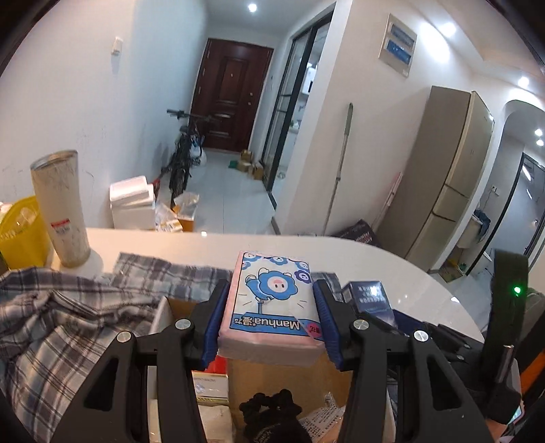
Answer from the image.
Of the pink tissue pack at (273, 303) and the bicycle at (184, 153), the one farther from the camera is the bicycle.
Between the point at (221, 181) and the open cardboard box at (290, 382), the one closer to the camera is the open cardboard box at (290, 382).
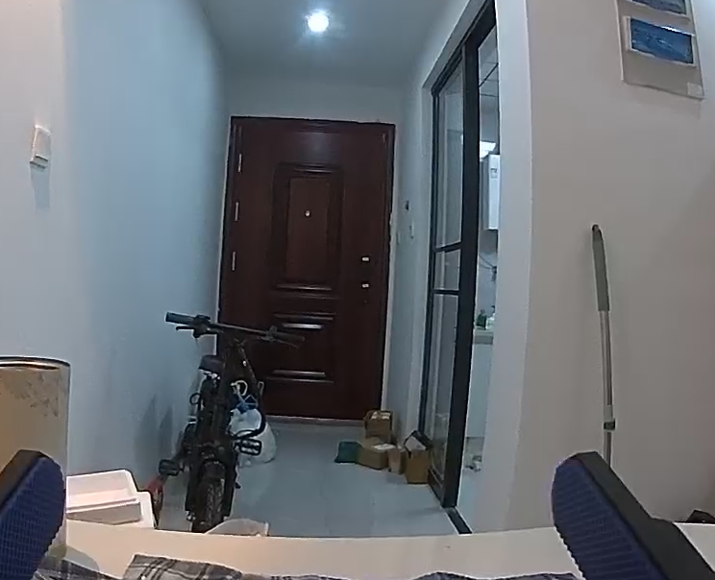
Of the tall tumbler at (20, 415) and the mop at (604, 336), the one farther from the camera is the mop.
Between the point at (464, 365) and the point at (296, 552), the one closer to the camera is the point at (296, 552).
